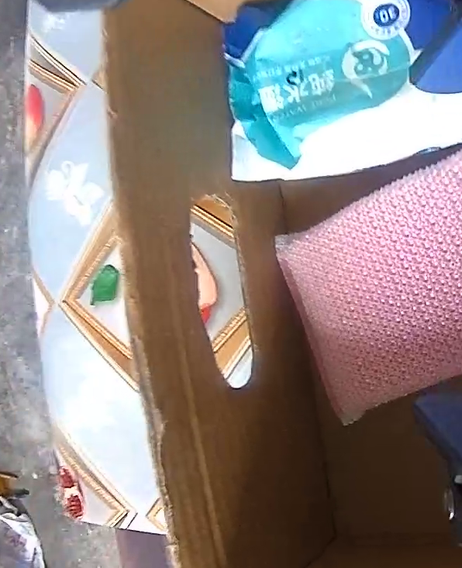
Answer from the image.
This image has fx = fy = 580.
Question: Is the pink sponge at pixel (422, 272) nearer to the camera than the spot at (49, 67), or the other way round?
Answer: The pink sponge at pixel (422, 272)

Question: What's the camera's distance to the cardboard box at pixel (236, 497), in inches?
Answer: 9.1 in

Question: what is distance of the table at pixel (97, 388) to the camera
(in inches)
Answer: 15.5 in

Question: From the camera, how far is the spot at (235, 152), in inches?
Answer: 10.2 in

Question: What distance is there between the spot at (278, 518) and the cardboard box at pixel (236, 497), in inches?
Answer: 1.2 in

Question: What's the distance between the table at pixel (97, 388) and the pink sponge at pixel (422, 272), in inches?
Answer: 9.8 in

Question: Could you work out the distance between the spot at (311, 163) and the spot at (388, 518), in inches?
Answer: 7.0 in

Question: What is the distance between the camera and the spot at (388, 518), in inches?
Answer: 10.6 in

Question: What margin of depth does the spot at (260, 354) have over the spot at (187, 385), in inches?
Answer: 1.5 in

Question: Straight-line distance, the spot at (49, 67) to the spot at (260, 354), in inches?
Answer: 11.8 in

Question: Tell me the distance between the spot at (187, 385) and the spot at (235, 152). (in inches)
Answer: 4.2 in

